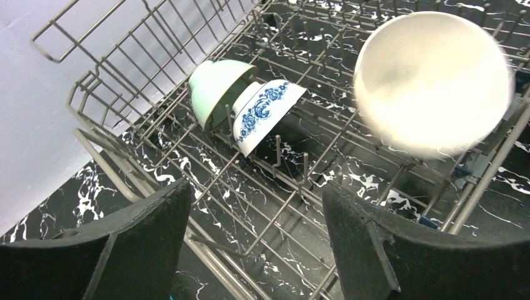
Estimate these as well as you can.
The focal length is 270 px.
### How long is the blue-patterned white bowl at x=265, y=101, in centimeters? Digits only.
9.2

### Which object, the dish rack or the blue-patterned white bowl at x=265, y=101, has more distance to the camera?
dish rack

